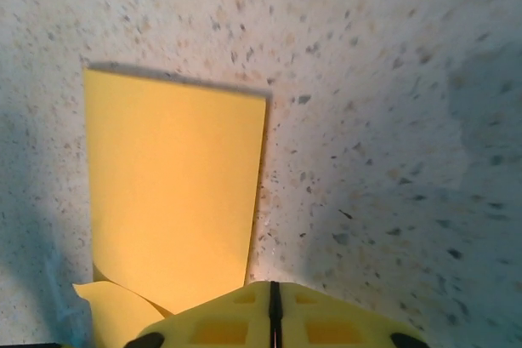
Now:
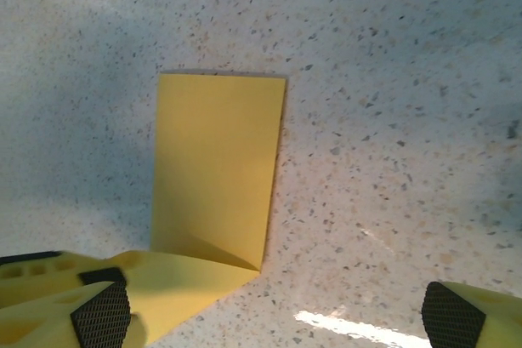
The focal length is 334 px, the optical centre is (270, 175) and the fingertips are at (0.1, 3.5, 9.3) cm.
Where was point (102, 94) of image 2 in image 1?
[17, 87]
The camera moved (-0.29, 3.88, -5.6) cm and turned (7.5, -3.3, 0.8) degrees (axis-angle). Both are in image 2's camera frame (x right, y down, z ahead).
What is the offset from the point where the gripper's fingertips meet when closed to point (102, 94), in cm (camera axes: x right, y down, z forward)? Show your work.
Same point in image 1: (17, 87)
Lens distortion: small
Corrected for the turn = (17, 87) rotated by (-7.5, 3.3, -0.8) degrees = (51, 138)
Parallax in x = 51 - 102 = -51 px
Pixels from centre = 51 - 270 = -219 px
Depth = (focal length · move right - pixels from centre · move ahead) / parallax = (334 · (-0.29) - (-219) · (-5.6)) / (-51) = (-96.86 - 1226.4) / (-51) = -1323.26 / (-51) = 25.9 cm
Right of the camera ≈ -13.2 cm
Down from the camera ≈ -6.3 cm
Offset = (right, down, depth) - fingertips = (-13.2, -6.3, 25.9) - (0.1, 3.5, 9.3) = (-13.3, -9.8, 16.6) cm
If I closed now, would that point be between the fingertips? no
